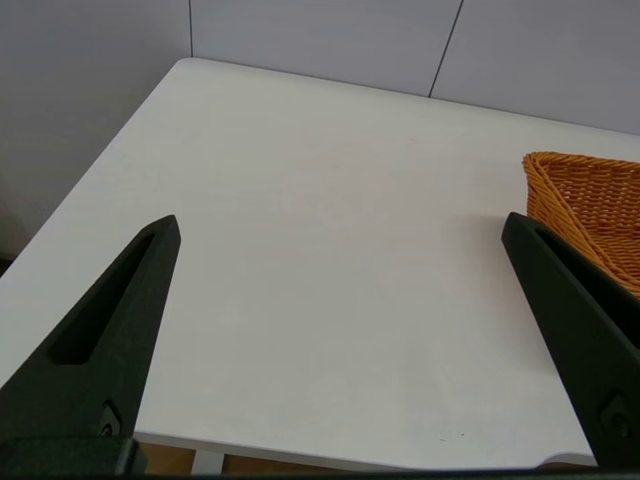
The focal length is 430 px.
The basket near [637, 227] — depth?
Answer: about 493 mm
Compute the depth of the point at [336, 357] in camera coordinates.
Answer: about 337 mm
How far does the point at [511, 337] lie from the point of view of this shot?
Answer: about 379 mm
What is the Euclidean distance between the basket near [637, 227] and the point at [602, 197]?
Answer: about 66 mm
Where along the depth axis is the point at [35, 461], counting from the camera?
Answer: about 55 mm
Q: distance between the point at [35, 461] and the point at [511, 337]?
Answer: about 388 mm
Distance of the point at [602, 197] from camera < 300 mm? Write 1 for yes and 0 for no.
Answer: 0
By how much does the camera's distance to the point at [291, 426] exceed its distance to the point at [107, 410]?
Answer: about 221 mm
